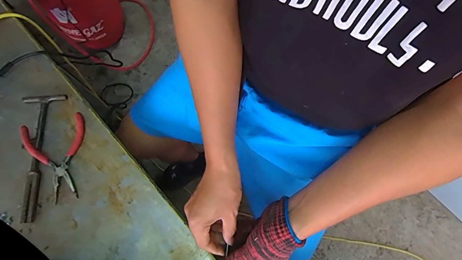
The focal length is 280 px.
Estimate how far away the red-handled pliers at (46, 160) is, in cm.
47.7
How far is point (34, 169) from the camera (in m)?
0.478
